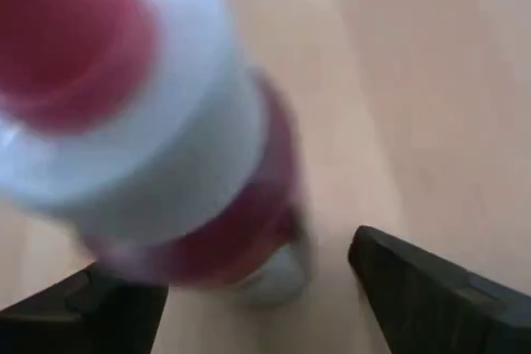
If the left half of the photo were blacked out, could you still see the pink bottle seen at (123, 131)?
no
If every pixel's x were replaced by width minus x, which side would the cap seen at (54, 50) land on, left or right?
right
